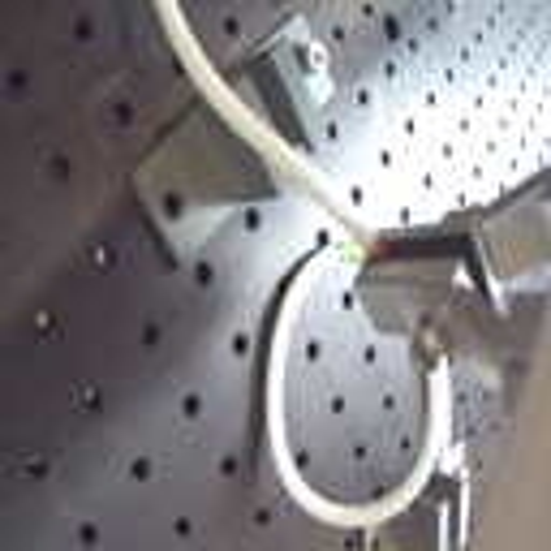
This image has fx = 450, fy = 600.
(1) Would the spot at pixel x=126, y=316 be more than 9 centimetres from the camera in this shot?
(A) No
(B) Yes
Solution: (B) Yes
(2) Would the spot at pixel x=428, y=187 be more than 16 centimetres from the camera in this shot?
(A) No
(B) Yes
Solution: (B) Yes
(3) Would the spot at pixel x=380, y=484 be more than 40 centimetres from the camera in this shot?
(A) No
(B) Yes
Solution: (A) No
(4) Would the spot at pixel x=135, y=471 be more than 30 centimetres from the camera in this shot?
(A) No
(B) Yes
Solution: (A) No
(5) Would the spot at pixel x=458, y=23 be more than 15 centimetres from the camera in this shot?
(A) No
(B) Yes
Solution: (B) Yes
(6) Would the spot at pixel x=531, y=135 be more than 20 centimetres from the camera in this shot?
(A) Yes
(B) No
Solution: (A) Yes
